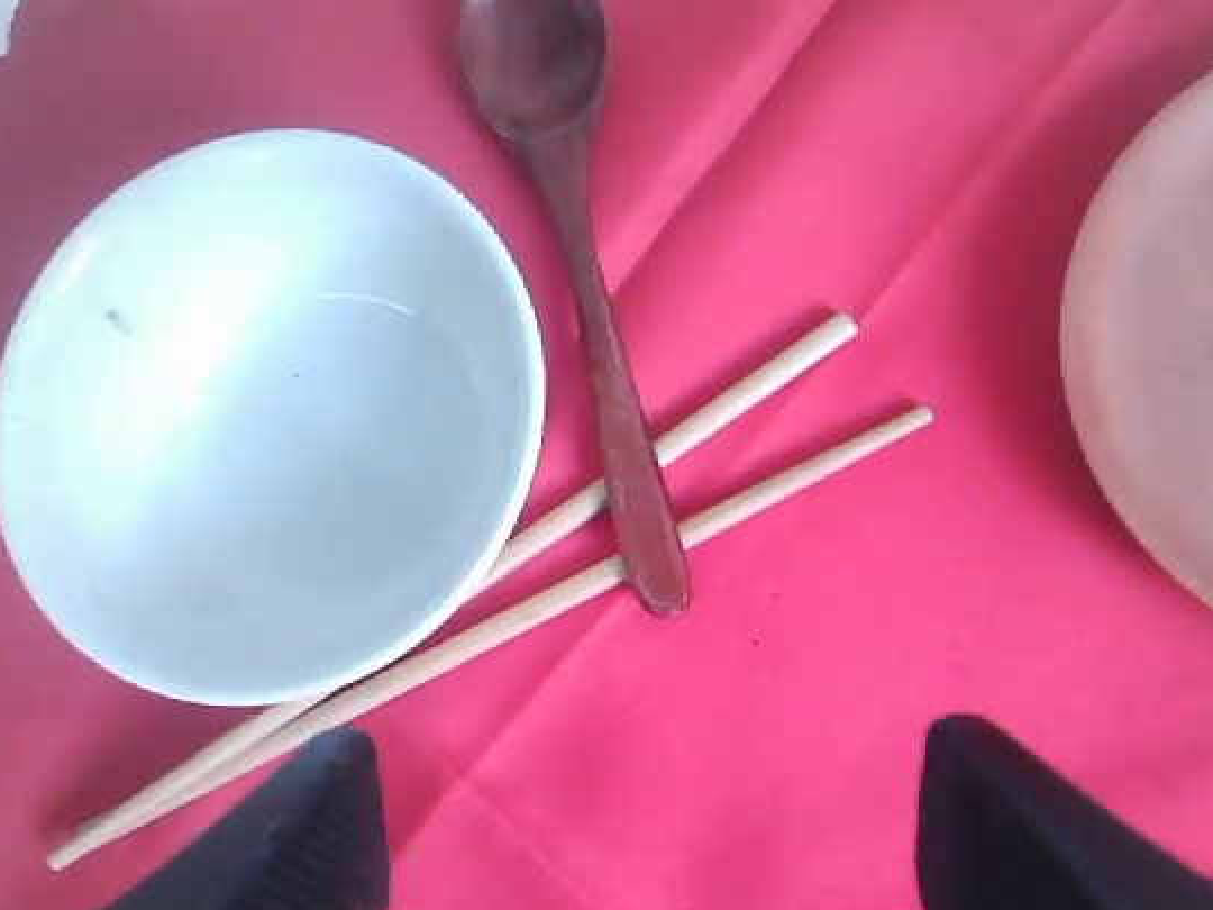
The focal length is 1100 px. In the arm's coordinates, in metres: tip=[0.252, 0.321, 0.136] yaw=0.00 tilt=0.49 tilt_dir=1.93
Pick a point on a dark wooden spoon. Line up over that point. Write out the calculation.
Dark wooden spoon: pixel (533, 55)
Going straight down, the gripper lands at: (747, 698)
Error right in the image ≈ -0.059 m
Error up in the image ≈ 0.169 m
Image right, in the arm's axes = (cos(yaw), sin(yaw)) = (cos(0.00), sin(0.00)) = (1.000, 0.000)
Image up, in the arm's axes = (-sin(yaw), cos(yaw)) = (0.000, 1.000)
Move = error right * image right + error up * image up = -0.059 * (1.000, 0.000) + 0.169 * (0.000, 1.000) = (-0.059, 0.169) m
New position = tip + move = (0.252, 0.321) + (-0.059, 0.169) = (0.193, 0.490) m
Length of the move = sqrt((-0.059)^2 + 0.169^2) = 0.179 m
Lined up before moving (within 0.02 m)? 0.179 >= 0.02, so no
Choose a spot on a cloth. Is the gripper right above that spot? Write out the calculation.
Cloth: pixel (636, 798)
Going straight down, the gripper lands at: (747, 698)
Error right in the image ≈ -0.027 m
Error up in the image ≈ -0.024 m
Image right, in the arm's axes = (cos(yaw), sin(yaw)) = (cos(0.00), sin(0.00)) = (1.000, 0.000)
Image up, in the arm's axes = (-sin(yaw), cos(yaw)) = (0.000, 1.000)
Move = error right * image right + error up * image up = -0.027 * (1.000, 0.000) + (-0.024) * (0.000, 1.000) = (-0.027, -0.024) m
New position = tip + move = (0.252, 0.321) + (-0.027, -0.024) = (0.225, 0.297) m
Length of the move = sqrt((-0.027)^2 + (-0.024)^2) = 0.036 m
Lined up (within 0.02 m)? 0.036 >= 0.02, so no
